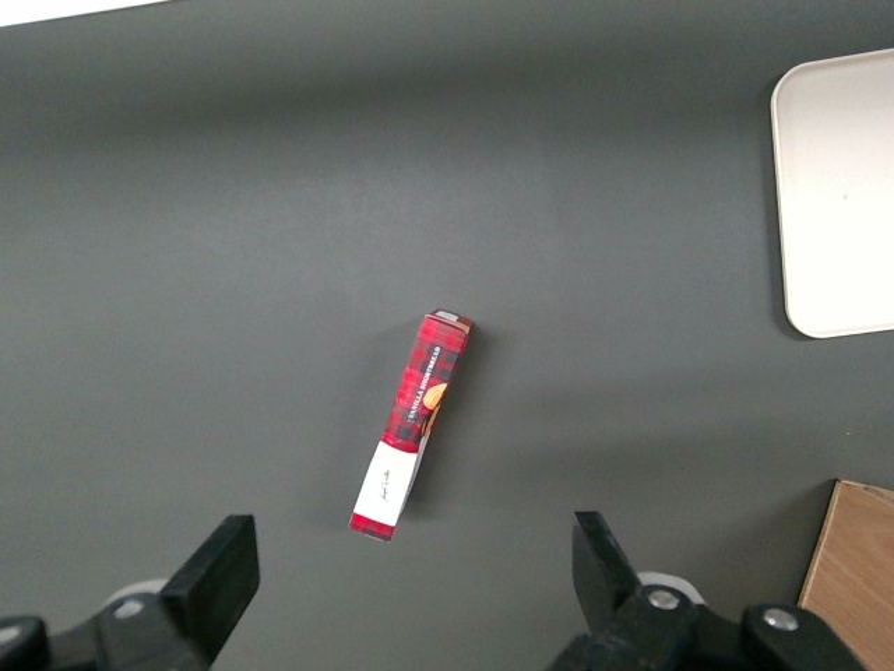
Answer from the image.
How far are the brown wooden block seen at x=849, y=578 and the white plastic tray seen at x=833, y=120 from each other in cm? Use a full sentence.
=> The segment joining the brown wooden block seen at x=849, y=578 and the white plastic tray seen at x=833, y=120 has a length of 44.1 centimeters.
